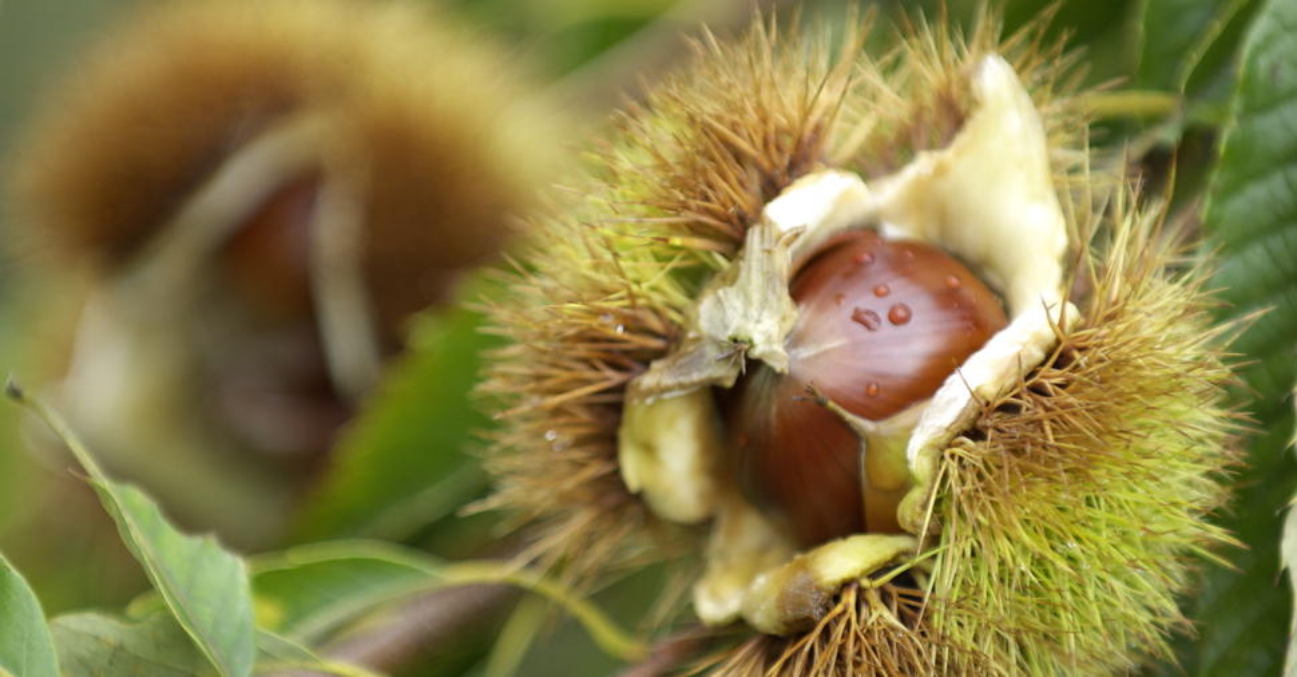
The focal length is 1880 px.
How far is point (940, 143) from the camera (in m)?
0.186
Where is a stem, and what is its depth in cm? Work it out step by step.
Location: (556, 594)
Opposite edges: (452, 565), (647, 648)
Apparent size = sqrt((647 - 452)^2 + (648 - 565)^2) = 212 px
Physical size: about 2.3 cm
Depth = focal length * physical size / apparent size = 1880 * 2.3 / 212 = 20.4 cm
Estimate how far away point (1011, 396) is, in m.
0.167
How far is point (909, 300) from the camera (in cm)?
17.5
